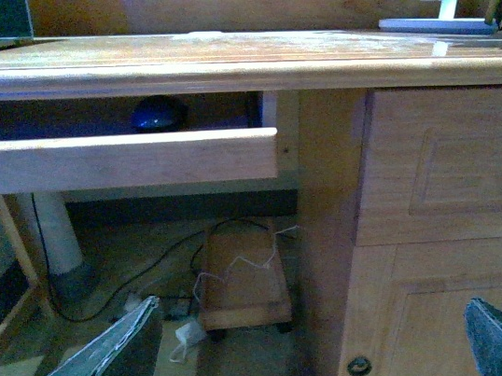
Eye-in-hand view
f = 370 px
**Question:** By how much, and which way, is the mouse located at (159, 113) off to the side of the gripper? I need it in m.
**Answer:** Approximately 0.13 meters to the left.

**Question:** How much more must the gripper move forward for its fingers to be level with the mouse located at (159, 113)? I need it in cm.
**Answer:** Still 31 centimeters.

